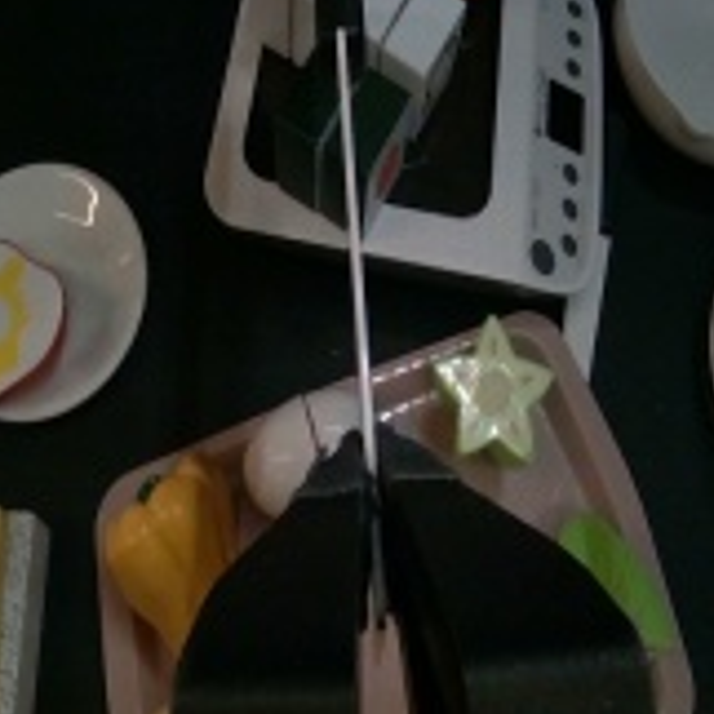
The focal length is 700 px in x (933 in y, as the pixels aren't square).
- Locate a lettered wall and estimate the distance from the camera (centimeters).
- I'd need a view that shows the lettered wall, and this one doesn't.
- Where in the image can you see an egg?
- (x=19, y=294)
